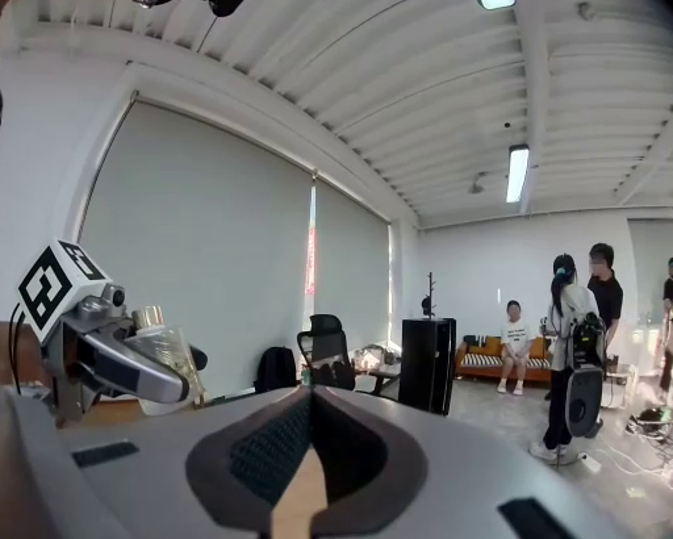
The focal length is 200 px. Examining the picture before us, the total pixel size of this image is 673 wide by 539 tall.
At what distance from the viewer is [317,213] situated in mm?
2138

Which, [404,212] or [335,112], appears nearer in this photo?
[335,112]

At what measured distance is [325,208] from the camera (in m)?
2.253

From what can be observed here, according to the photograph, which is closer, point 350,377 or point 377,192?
point 350,377

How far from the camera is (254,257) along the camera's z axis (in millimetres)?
1542

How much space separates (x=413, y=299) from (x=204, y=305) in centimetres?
347.8

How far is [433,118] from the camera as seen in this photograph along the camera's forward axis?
66.81 inches

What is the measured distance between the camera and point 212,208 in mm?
1290

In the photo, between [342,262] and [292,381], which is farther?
[342,262]

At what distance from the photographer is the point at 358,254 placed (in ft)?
8.781

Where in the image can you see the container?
(161, 350)

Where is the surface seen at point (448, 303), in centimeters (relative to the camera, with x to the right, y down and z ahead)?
(224.7, 63.0, 372.4)

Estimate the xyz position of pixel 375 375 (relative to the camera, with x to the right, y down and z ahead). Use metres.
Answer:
(0.347, 0.890, 1.554)

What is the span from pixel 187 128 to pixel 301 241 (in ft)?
4.647

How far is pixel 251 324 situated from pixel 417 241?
3770 mm

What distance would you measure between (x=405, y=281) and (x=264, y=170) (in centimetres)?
273.9

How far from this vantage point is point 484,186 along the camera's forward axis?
276.6cm

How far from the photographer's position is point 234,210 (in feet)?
4.695
